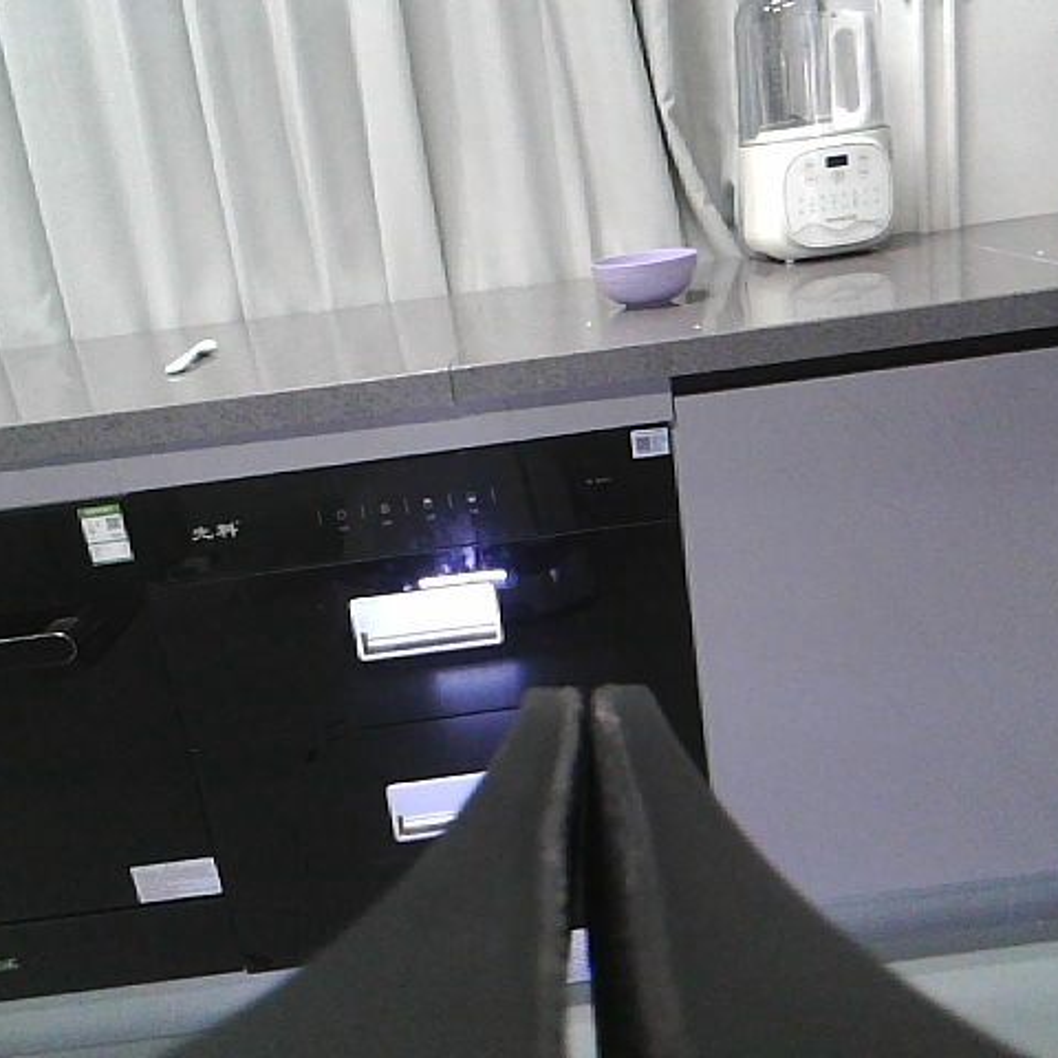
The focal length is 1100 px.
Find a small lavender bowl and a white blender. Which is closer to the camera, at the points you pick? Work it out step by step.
Small lavender bowl: pixel (651, 276), depth ~ 130.9 cm
White blender: pixel (814, 137), depth ~ 151.1 cm
Depths: 130.9 < 151.1
Closer to the camera: small lavender bowl
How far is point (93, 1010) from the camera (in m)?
1.39
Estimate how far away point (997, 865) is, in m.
1.37
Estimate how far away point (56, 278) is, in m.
1.74
